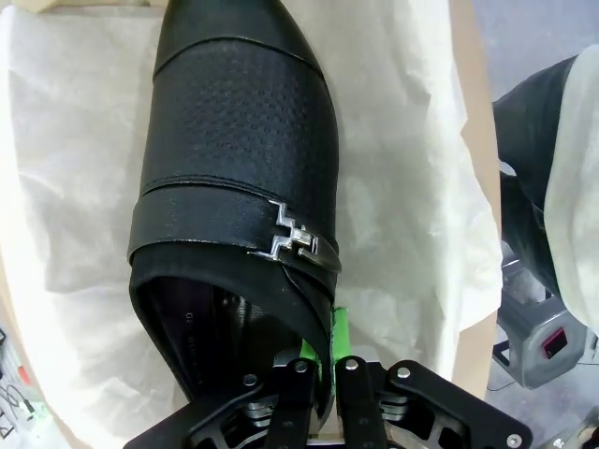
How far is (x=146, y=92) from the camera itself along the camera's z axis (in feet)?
0.659

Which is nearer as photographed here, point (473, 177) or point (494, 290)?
point (473, 177)

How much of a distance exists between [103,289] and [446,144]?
7.69 inches

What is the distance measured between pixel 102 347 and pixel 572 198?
399mm

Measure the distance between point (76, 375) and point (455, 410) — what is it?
210mm

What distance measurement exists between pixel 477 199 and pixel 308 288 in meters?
0.165

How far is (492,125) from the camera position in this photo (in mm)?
216

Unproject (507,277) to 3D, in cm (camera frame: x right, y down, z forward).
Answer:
(75.2, 15.8, 104.8)

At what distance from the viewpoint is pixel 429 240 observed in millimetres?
135

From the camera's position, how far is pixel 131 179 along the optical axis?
19.3 centimetres

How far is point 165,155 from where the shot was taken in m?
0.124

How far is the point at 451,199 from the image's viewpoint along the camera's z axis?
0.121 metres

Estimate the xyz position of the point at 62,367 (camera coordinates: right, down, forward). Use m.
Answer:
(-0.155, 0.088, 0.173)

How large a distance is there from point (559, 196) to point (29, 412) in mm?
959

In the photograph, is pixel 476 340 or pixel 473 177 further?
pixel 476 340

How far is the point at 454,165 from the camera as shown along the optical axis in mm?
119

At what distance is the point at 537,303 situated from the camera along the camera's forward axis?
0.799 meters

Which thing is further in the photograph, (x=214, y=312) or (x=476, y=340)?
(x=476, y=340)

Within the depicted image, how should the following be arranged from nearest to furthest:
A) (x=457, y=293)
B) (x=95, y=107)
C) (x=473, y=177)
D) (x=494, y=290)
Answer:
(x=457, y=293) → (x=95, y=107) → (x=473, y=177) → (x=494, y=290)

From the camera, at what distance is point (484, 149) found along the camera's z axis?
22.2 centimetres

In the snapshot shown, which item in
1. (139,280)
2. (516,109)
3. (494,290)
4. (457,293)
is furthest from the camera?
(516,109)

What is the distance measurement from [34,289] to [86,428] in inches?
4.35

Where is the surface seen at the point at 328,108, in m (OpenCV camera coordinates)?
(0.015, -0.060, 0.156)
